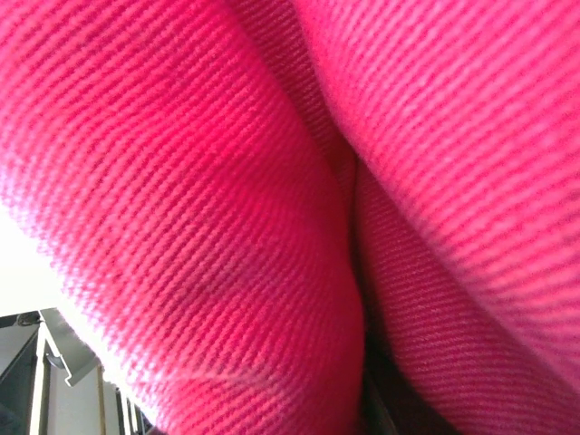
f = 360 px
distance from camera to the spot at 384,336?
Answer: About 7.0 centimetres.
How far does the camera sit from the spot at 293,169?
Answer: About 6.1 centimetres.
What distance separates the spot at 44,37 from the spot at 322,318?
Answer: About 5.6 centimetres.
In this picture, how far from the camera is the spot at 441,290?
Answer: About 6.0 centimetres.
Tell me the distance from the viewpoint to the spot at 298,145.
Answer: About 6.2 centimetres.
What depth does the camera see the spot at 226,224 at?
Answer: About 5.3 centimetres.
